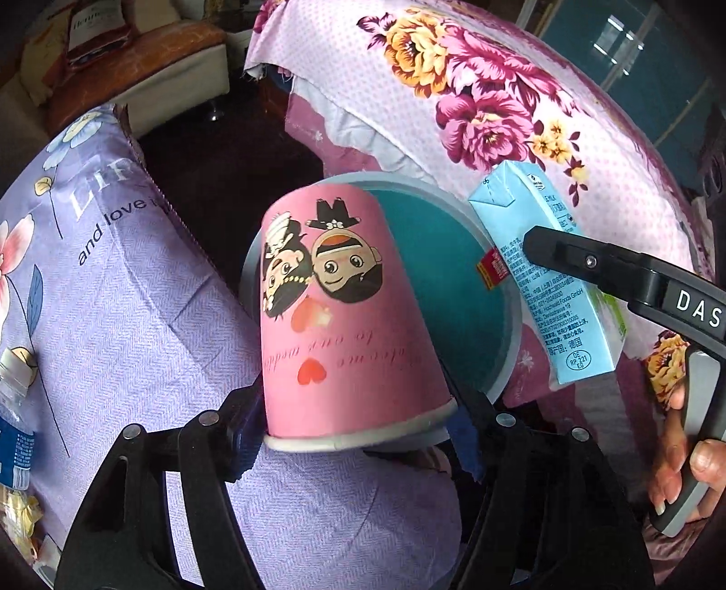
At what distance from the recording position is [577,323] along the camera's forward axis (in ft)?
0.34

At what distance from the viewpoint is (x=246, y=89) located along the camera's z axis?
93.7 centimetres

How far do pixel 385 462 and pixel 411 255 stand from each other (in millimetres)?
231

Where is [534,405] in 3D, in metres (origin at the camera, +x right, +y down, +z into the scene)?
(0.363, 0.224, 0.446)

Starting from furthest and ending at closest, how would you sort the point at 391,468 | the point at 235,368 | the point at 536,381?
the point at 536,381 → the point at 391,468 → the point at 235,368

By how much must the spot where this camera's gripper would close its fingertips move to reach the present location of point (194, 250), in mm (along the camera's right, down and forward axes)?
(-102, -63, 25)

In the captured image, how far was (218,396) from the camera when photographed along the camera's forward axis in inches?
4.41

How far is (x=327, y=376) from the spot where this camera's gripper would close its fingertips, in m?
0.06

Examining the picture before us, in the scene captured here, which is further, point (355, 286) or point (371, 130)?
point (371, 130)

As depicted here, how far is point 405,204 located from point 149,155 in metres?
1.06

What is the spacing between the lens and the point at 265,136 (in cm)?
86.3

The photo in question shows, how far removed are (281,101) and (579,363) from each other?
790 millimetres

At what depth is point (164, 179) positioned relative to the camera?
2.407ft

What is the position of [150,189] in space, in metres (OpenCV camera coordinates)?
(-0.158, -0.082, 0.161)

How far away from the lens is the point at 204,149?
80.5 cm

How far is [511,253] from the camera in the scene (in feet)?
0.44

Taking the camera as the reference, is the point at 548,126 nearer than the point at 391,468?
No

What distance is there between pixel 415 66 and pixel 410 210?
209mm

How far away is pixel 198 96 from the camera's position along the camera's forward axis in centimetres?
66.7

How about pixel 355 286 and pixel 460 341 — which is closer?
pixel 355 286

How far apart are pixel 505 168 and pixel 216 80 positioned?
40.84 inches

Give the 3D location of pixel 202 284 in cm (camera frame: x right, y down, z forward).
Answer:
(-8.4, -0.6, 13.7)

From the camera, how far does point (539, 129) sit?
8.56 inches

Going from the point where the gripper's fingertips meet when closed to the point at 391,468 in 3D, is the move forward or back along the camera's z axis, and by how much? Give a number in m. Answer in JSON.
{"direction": "forward", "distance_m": 0.027}

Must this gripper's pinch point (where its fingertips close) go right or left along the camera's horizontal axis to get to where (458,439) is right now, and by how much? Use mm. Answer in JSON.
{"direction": "right", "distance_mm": 34}

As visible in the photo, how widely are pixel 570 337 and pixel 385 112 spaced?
382 millimetres

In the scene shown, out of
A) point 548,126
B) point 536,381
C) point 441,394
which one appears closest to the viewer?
point 441,394
